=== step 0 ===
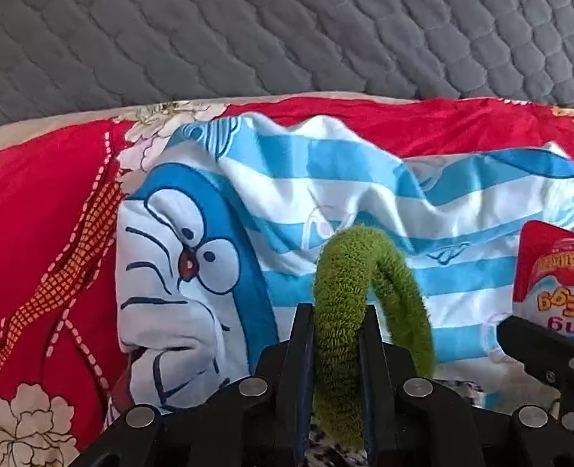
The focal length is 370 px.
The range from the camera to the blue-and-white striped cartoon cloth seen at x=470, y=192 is nineteen centimetres.
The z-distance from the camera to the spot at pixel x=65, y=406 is sixteen centimetres.
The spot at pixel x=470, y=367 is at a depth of eighteen centimetres.
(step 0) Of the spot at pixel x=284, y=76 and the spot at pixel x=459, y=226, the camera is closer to the spot at pixel x=459, y=226.
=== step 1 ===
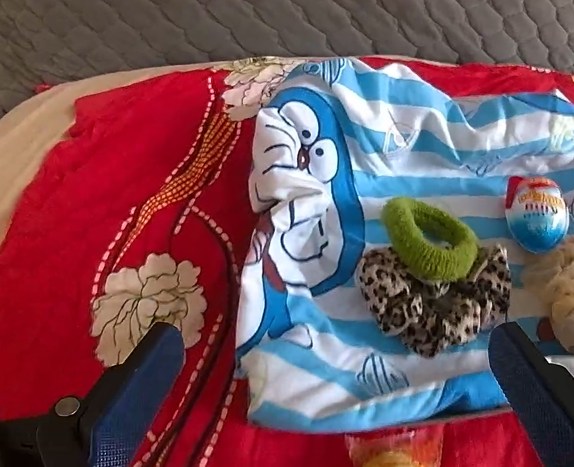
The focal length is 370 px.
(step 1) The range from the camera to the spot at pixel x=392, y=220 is twenty-two centimetres.
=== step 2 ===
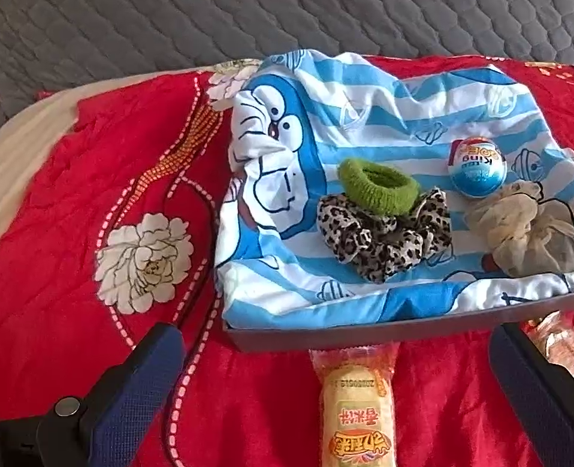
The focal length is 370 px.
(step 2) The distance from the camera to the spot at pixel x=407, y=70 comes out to forty-three centimetres.
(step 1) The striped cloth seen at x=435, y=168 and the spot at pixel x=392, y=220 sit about ten centimetres from each other.
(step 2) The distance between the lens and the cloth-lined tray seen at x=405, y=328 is twenty-two centimetres.
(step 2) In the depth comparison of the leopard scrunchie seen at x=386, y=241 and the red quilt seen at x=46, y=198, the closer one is the leopard scrunchie.
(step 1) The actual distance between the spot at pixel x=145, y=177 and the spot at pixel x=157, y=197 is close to three centimetres.
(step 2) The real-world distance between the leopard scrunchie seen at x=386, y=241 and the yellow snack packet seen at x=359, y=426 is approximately thirteen centimetres.
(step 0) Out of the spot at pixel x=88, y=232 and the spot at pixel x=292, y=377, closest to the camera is the spot at pixel x=292, y=377.
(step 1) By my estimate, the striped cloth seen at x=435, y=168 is twenty-nine centimetres from the camera.
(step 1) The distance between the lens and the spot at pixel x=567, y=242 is twenty-one centimetres.
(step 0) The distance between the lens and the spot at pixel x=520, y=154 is eighteen centimetres.
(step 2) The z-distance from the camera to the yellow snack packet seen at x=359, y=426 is nineteen centimetres.
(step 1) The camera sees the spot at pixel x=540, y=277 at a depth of twenty centimetres.
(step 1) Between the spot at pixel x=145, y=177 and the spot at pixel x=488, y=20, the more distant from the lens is the spot at pixel x=488, y=20.
